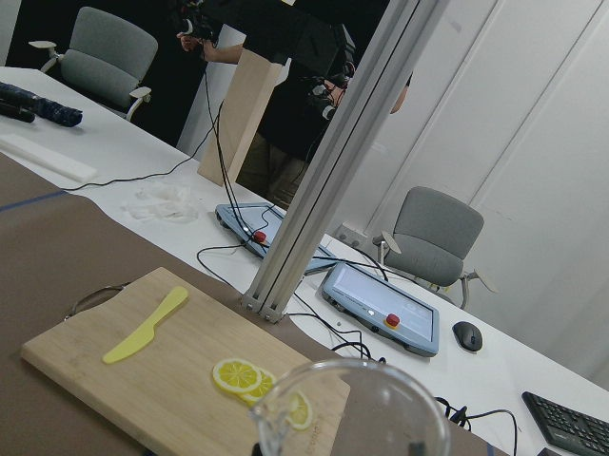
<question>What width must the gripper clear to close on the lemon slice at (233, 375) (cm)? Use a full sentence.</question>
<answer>The width of the lemon slice at (233, 375) is 5.8 cm.</answer>
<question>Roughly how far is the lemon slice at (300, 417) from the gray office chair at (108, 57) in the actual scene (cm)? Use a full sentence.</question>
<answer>The straight-line distance between the lemon slice at (300, 417) and the gray office chair at (108, 57) is 267.8 cm.</answer>
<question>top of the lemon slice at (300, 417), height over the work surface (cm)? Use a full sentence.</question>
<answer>The top of the lemon slice at (300, 417) is 27.8 cm above the work surface.</answer>
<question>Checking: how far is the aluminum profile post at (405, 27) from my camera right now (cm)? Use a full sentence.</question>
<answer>In camera coordinates, the aluminum profile post at (405, 27) has a depth of 51.9 cm.</answer>
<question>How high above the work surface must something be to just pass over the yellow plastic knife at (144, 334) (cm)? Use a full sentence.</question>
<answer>The top of the yellow plastic knife at (144, 334) is 4.2 cm above the work surface.</answer>
